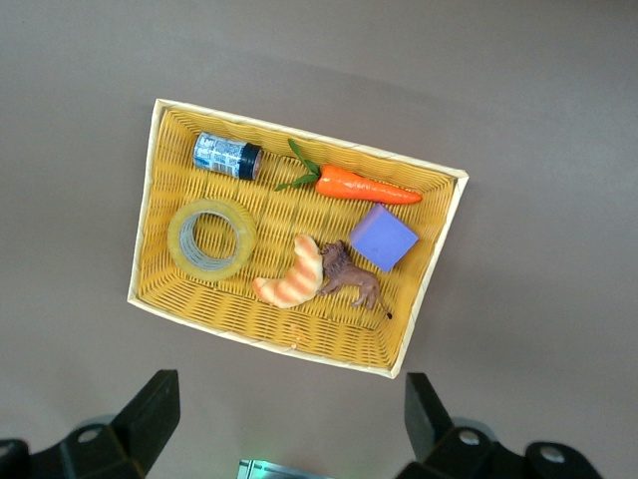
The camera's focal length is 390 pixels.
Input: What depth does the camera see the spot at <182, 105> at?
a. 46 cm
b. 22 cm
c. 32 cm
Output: a. 46 cm
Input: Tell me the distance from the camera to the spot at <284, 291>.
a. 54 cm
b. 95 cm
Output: a. 54 cm
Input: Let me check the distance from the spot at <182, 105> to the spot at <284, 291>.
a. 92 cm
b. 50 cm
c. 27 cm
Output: c. 27 cm
